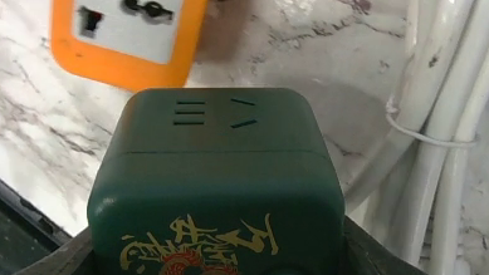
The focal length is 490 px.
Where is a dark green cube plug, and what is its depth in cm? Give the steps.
Location: (215, 205)
Edges: (89, 225), (342, 225)
Size in pixels = 342 - 89 = 253 px
Physical size ≈ 5.4 cm
Distance from the camera = focal length · physical size / size in pixels = 490 · 5.4 / 253 = 10.5 cm
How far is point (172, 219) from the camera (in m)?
0.103
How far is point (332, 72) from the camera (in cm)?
17.6
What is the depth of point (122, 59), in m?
0.169
